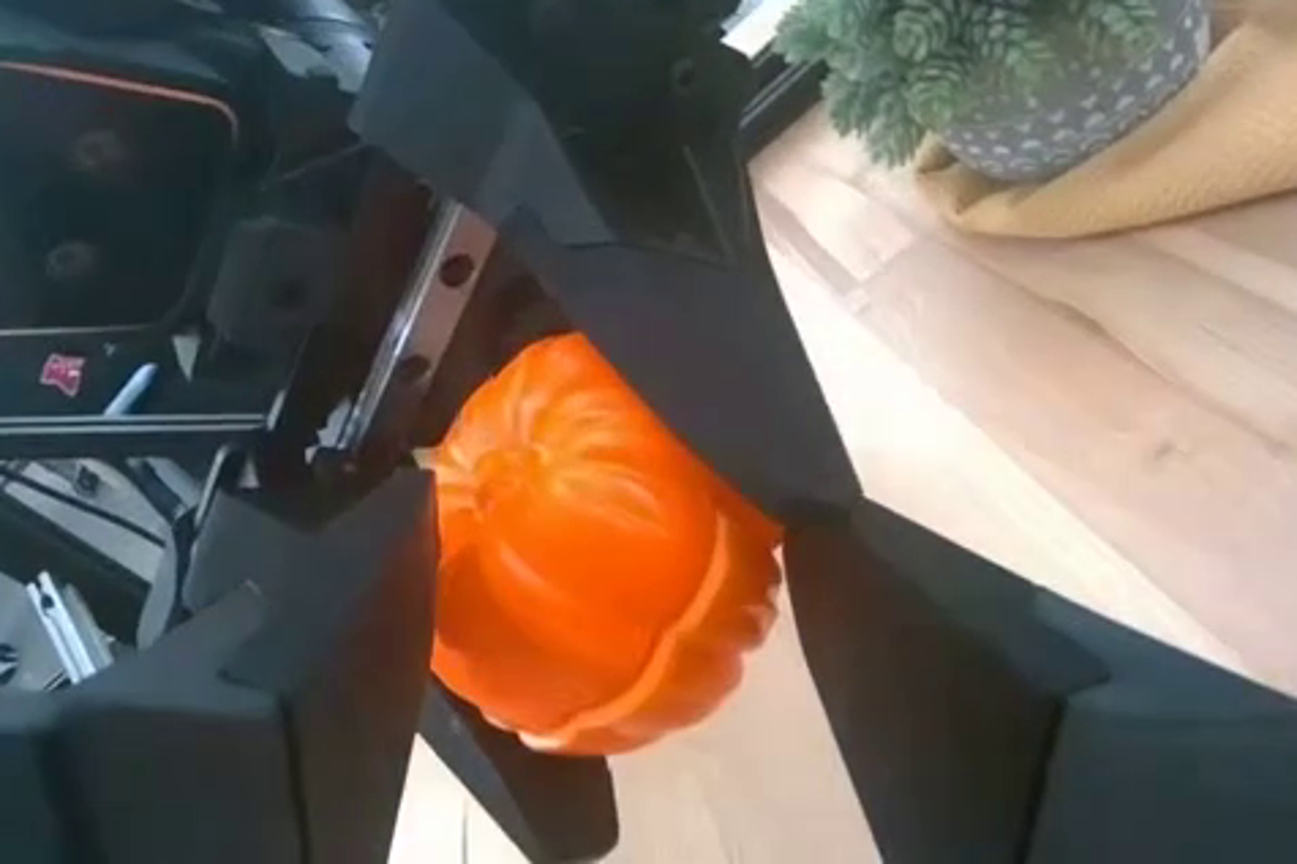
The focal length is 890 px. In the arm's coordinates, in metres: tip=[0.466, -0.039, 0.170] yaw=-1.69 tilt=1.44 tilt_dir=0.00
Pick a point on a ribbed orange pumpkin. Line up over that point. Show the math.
Ribbed orange pumpkin: pixel (608, 576)
Spot straight below the gripper: (627, 514)
Gap right in the picture: about -0.003 m
Gap up in the picture: about -0.009 m
Picture right, in the arm's axes = (cos(yaw), sin(yaw)) = (cos(-1.69), sin(-1.69)) = (-0.119, -0.993)
Picture up, in the arm's axes = (-sin(yaw), cos(yaw)) = (0.993, -0.119)
Move = gap right * picture right + gap up * picture up = -0.003 * (-0.119, -0.993) + (-0.009) * (0.993, -0.119) = (-0.009, 0.004) m
Goal = tip + move = (0.466, -0.039) + (-0.009, 0.004) = (0.457, -0.035) m
Length of the move = sqrt((-0.009)^2 + 0.004^2) = 0.010 m
Lined up already (within 0.02 m)? 0.010 < 0.02, so yes
